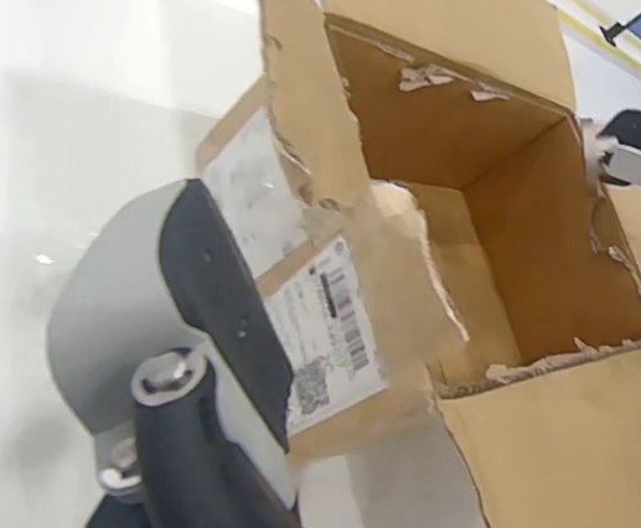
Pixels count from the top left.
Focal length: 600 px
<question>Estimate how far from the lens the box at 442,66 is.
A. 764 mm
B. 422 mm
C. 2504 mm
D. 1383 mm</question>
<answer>B</answer>
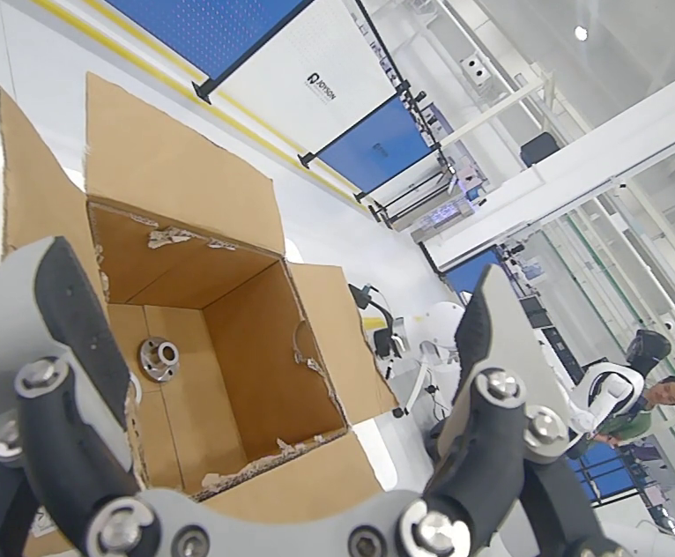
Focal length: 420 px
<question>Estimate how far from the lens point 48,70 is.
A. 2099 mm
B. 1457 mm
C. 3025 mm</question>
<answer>B</answer>
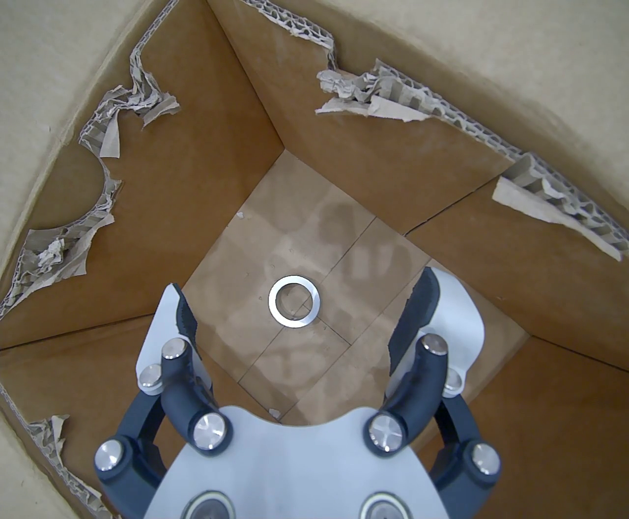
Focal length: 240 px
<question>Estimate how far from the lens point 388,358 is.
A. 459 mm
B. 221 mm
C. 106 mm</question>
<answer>B</answer>
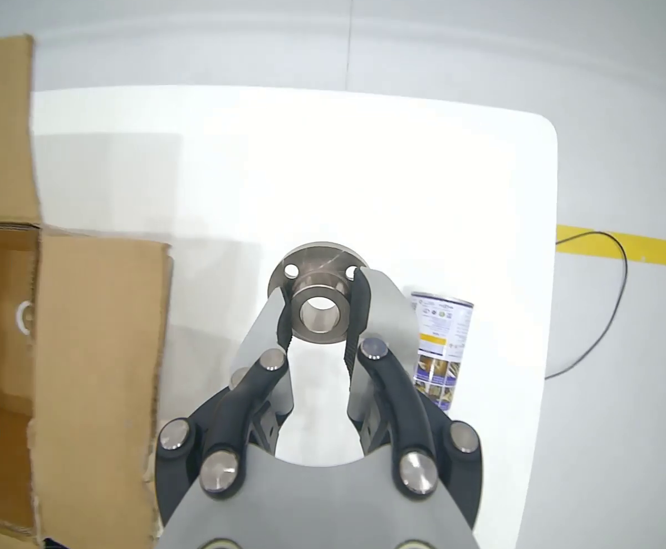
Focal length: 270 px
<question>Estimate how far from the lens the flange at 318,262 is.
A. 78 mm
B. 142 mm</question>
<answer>B</answer>
